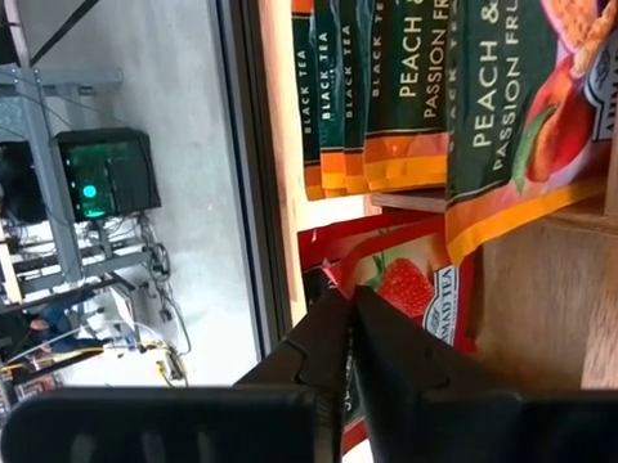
### At what distance from the camera does the red strawberry sachet at (x=406, y=283) appear? Answer in a sentence.
That's 112 millimeters.

### At what distance from the camera does the point at (x=4, y=287) appear? Answer in a sentence.
That's 2200 millimeters.

### At what distance from the camera does the point at (x=287, y=238) appear? Answer in a sentence.
That's 256 millimeters.

### At what distance from the camera does the point at (x=340, y=372) appear? Answer in a sentence.
That's 64 millimeters.

### At what distance from the camera does the point at (x=92, y=205) appear? Answer in a sentence.
That's 2297 millimeters.

### At what distance from the camera does the point at (x=278, y=169) appear? Answer in a sentence.
That's 248 millimeters.

